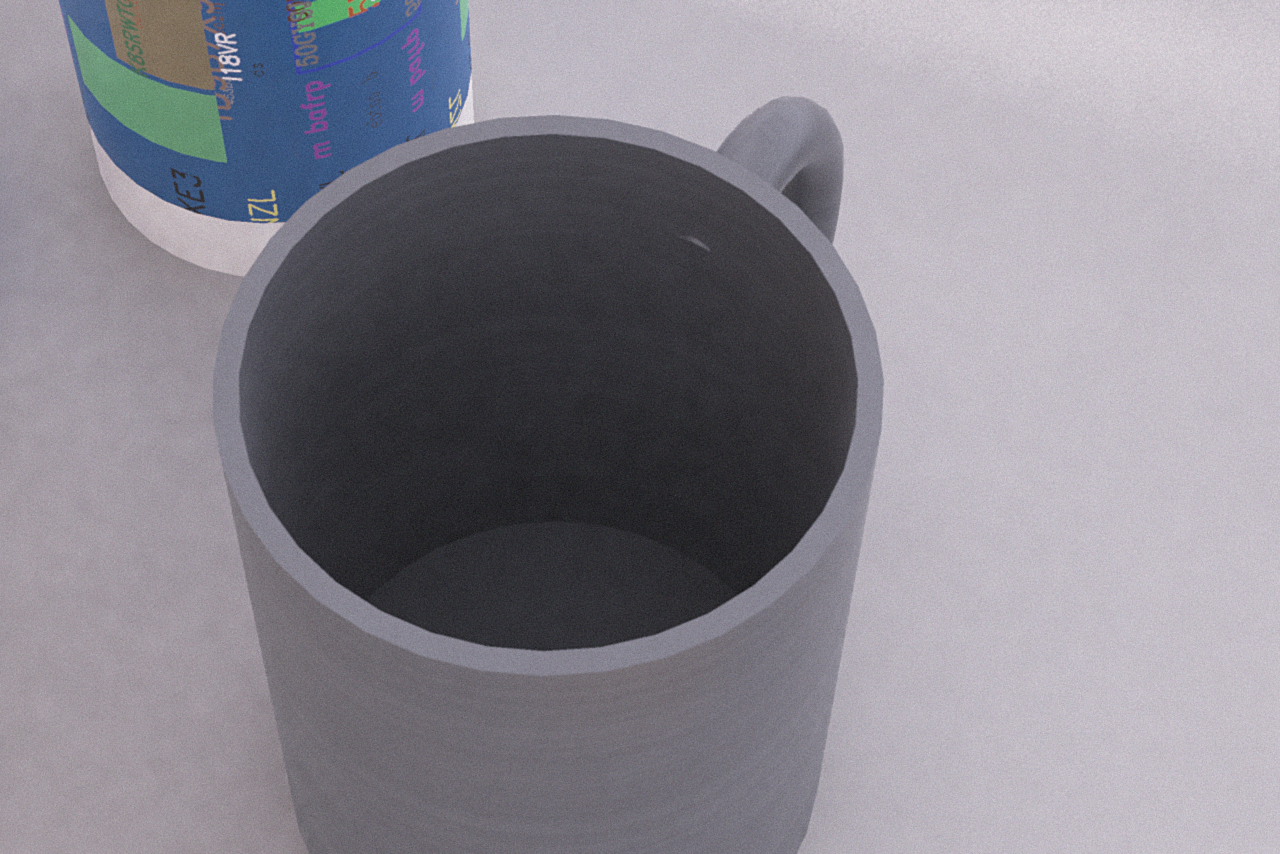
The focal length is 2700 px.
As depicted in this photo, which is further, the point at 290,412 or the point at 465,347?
the point at 465,347

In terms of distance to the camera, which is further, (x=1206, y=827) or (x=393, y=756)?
(x=1206, y=827)

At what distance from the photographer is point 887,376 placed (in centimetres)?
43.1

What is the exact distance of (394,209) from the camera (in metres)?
0.335

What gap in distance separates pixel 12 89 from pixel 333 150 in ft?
0.248

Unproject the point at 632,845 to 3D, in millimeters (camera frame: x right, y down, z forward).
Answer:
(-1, 52, 333)

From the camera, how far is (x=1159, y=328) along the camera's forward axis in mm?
437

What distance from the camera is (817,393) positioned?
1.113ft

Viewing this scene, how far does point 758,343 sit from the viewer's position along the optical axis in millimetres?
349

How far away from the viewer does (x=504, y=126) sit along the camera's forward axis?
0.332 metres

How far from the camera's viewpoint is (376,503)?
0.385 metres

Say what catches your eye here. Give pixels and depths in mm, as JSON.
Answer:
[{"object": "mug", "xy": [556, 486], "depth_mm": 402}]

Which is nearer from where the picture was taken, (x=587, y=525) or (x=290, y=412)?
(x=290, y=412)

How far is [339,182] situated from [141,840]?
112 mm

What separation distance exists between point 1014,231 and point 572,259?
11.8 centimetres

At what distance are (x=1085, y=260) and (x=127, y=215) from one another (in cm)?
15.7

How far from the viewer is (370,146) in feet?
1.372

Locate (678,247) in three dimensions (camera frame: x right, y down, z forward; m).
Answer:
(0.005, -0.023, 0.345)
